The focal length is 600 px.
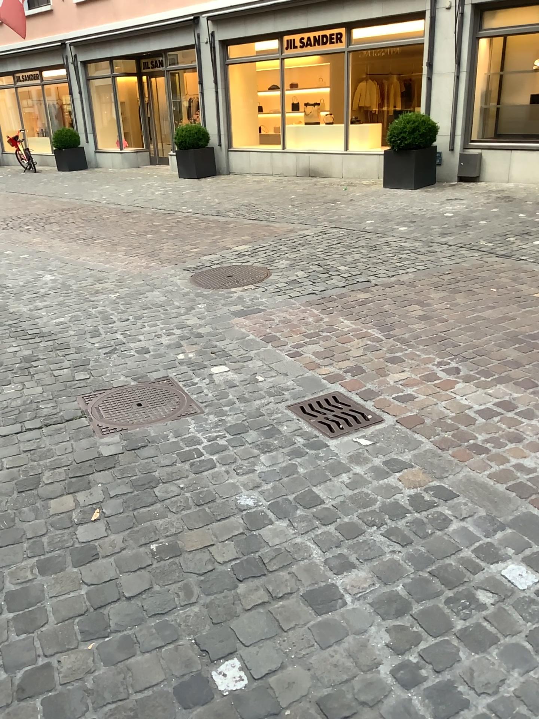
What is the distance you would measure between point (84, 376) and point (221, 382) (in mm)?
788

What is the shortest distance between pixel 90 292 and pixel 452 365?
3.07 metres

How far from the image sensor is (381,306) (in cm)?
424

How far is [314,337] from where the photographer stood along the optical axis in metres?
3.80

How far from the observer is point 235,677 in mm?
1493

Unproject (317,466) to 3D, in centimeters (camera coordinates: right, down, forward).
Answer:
(20, 46, 240)

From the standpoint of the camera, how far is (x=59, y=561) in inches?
74.9

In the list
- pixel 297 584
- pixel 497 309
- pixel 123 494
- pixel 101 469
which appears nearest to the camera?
pixel 297 584

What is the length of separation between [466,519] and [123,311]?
3.11m

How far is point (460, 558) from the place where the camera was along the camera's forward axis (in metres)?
1.84

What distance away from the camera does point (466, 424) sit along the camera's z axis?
264cm

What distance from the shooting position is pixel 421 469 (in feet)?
7.64

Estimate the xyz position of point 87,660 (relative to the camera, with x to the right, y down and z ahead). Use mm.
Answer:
(-472, 802, 1551)

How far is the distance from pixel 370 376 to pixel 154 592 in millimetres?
1776

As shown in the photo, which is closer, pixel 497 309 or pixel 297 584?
pixel 297 584

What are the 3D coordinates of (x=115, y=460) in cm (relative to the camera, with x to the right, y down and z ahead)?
(-64, 45, 248)

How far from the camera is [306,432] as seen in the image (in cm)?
267

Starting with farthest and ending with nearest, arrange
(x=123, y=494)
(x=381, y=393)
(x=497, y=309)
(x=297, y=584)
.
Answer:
(x=497, y=309) > (x=381, y=393) > (x=123, y=494) > (x=297, y=584)

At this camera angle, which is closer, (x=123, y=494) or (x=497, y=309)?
(x=123, y=494)

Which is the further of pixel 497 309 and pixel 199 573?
pixel 497 309

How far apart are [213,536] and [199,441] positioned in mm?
673

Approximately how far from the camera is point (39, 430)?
108 inches

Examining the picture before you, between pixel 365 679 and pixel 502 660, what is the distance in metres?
0.35
